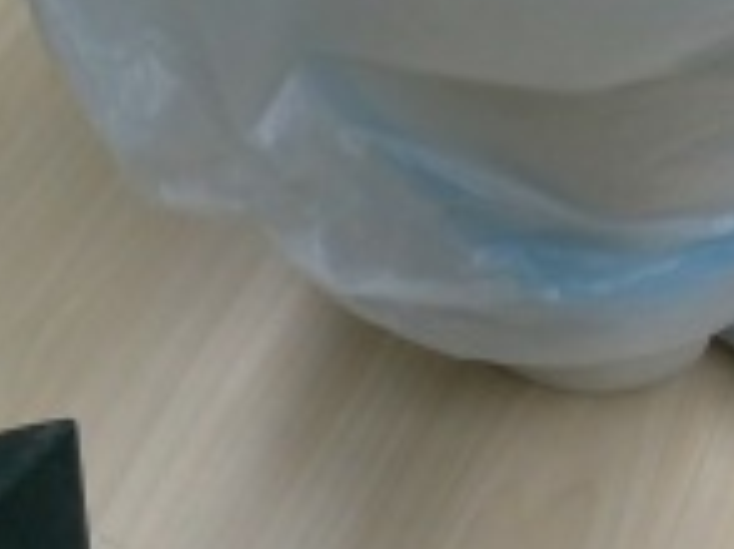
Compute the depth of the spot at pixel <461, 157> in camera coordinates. The depth is 234 millimeters.
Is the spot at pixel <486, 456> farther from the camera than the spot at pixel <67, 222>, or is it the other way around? the spot at pixel <67, 222>
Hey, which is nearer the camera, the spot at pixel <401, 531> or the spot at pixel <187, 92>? The spot at pixel <187, 92>.
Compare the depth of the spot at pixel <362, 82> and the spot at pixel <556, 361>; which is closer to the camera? Closer: the spot at pixel <362, 82>
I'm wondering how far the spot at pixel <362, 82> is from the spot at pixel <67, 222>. I'd say 207 millimeters.
